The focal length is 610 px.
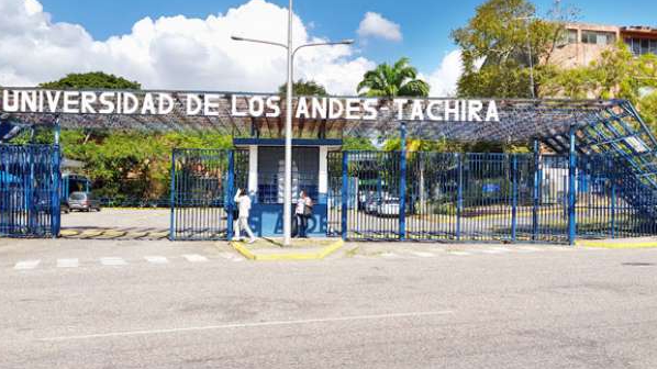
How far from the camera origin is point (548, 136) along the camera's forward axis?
23.0 metres

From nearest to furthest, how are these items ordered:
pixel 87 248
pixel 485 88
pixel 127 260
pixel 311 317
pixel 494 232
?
pixel 311 317
pixel 127 260
pixel 87 248
pixel 494 232
pixel 485 88

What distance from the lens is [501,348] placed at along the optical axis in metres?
6.21

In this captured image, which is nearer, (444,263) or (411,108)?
(444,263)

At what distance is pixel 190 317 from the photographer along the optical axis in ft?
25.1

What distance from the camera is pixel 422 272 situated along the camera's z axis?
12.3 metres

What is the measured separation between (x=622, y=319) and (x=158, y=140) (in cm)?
4639

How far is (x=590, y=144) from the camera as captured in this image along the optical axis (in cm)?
2142

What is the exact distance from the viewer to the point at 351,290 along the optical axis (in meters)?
9.95

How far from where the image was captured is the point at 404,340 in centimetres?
650

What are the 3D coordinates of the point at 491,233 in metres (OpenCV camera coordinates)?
(6.15, 1.85, 23.17)

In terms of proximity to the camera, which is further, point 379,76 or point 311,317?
point 379,76

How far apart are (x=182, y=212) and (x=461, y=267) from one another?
10564mm

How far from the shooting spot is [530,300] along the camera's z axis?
29.6 feet

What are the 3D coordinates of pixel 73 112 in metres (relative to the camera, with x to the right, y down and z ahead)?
(-7.52, -2.12, 17.77)

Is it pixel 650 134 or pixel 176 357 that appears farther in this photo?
pixel 650 134

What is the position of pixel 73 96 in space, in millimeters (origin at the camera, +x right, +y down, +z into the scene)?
(-7398, -2561, 17492)

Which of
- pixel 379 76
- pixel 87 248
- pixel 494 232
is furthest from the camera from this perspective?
pixel 379 76

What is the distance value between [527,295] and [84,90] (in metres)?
13.6

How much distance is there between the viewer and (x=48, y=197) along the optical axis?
66.1 ft

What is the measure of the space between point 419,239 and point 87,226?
14.4m

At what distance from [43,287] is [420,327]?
21.6ft

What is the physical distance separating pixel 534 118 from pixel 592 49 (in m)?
30.9
